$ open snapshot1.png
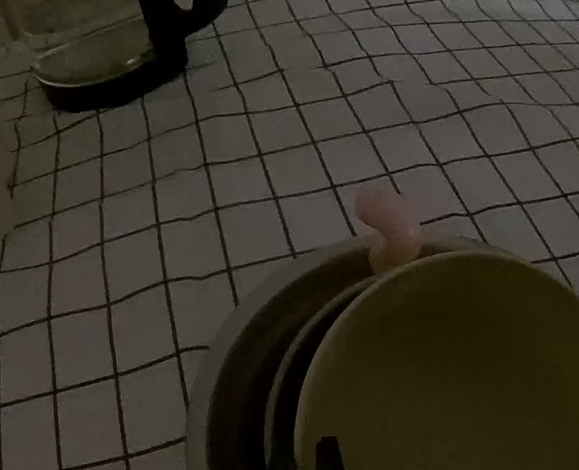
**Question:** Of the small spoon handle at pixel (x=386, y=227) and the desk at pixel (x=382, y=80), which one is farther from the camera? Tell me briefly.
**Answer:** The desk.

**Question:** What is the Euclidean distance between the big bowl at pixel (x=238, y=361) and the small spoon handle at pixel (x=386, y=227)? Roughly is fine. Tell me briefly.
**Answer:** Somewhere around 8 cm.

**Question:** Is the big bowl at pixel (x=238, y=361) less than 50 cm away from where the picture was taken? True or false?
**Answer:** True.

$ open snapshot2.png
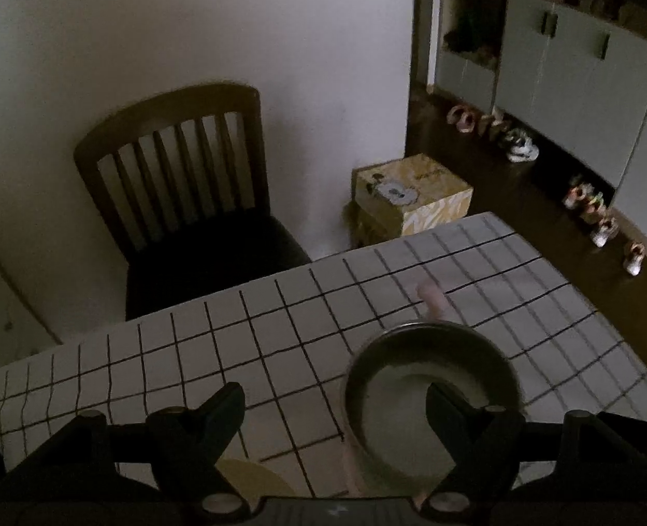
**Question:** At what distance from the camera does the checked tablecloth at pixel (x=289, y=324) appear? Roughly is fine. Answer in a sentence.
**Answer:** The depth is 36 cm.

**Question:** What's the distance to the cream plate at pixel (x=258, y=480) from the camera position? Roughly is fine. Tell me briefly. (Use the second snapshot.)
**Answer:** 21 cm from the camera.

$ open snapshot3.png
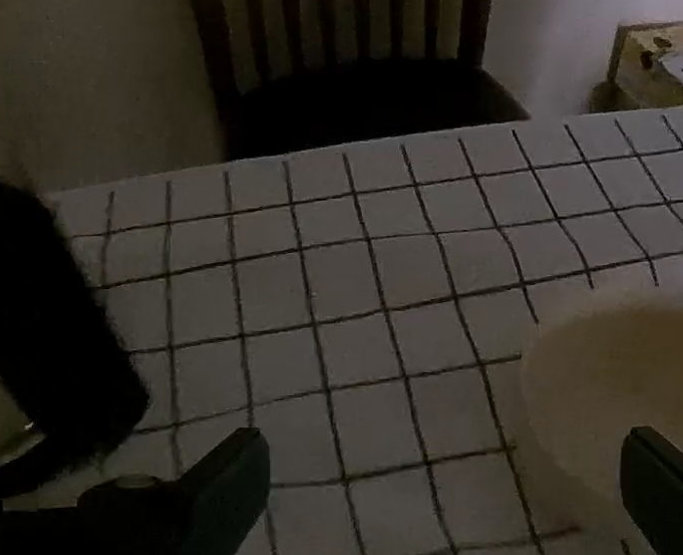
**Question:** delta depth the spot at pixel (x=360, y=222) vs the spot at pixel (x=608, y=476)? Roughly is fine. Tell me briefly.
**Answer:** Roughly 16 cm farther from the camera.

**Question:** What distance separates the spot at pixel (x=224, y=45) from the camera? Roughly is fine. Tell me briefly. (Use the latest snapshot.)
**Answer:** 101 cm, roughly.

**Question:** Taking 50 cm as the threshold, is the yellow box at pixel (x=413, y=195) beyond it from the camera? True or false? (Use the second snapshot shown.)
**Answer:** True.

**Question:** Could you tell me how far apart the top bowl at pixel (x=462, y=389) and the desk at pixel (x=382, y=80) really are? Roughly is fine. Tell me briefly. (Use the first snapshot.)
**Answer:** About 30 cm.

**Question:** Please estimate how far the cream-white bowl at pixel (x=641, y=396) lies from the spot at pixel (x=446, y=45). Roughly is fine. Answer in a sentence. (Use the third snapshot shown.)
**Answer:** That's roughly 90 cm.

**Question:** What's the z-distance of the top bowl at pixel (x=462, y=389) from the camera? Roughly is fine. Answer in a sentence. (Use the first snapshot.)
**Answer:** It's roughly 18 cm from the lens.

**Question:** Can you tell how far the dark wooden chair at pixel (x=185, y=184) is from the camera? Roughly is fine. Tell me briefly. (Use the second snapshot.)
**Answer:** Somewhere near 94 cm.

